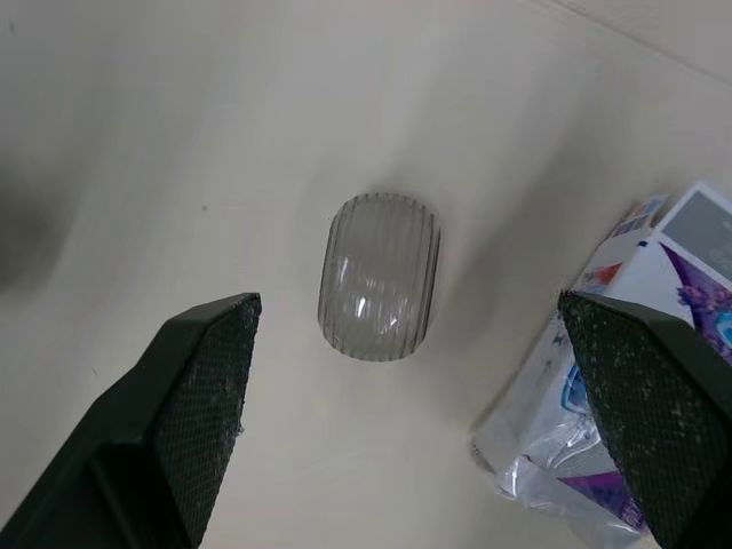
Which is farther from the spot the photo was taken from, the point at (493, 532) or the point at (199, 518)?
The point at (493, 532).
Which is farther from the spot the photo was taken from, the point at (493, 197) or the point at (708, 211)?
The point at (493, 197).
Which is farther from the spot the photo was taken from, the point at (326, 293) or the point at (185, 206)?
The point at (185, 206).
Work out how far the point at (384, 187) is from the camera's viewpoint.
18.1 centimeters.
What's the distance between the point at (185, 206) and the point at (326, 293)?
7.7 centimeters.
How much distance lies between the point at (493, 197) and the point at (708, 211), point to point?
7.0 centimeters.
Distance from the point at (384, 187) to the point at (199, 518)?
13.8 centimeters.
